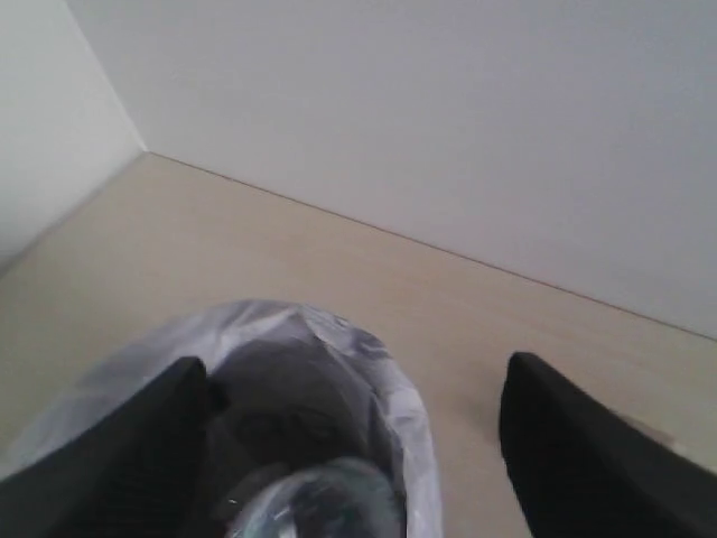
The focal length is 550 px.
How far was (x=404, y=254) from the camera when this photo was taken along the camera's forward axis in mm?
692

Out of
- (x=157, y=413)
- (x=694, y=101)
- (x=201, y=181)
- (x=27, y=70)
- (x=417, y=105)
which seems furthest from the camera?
(x=201, y=181)

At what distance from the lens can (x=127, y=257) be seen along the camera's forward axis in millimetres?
784

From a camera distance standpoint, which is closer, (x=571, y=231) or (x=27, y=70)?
(x=571, y=231)

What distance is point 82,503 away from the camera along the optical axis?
6.7 centimetres

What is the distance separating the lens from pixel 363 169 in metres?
0.64

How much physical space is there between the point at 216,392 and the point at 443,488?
0.24 m

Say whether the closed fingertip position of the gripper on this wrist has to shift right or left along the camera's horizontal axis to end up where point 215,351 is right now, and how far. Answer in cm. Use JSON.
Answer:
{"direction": "left", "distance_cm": 9.5}

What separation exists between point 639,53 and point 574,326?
0.31 metres

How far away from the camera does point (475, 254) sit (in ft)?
2.16

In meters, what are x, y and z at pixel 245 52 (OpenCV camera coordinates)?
(-0.117, -0.205, 0.586)

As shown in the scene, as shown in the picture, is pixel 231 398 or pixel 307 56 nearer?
pixel 231 398

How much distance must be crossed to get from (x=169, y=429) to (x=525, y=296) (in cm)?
56.8

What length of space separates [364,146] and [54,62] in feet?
1.50

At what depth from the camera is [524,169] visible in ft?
1.66

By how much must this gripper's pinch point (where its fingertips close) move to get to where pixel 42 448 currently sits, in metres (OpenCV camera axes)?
(-0.192, 0.092, 0.221)

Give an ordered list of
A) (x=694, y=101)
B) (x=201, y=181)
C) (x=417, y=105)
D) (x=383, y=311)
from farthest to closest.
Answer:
(x=201, y=181), (x=383, y=311), (x=417, y=105), (x=694, y=101)

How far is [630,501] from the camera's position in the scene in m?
0.07

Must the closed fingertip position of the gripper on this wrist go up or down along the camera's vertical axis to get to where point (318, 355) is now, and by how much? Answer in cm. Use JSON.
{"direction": "down", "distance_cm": 4.1}

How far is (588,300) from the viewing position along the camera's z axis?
0.60m

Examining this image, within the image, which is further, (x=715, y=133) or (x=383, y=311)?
(x=383, y=311)

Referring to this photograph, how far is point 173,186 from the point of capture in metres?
0.87

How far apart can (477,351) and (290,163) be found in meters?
0.33

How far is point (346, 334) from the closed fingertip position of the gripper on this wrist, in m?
0.23

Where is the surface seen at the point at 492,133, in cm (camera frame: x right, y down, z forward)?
(12.0, -10.0, 49.3)

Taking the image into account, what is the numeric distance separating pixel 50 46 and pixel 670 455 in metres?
0.84

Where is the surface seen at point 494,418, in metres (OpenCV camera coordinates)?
(0.134, 0.168, 0.539)
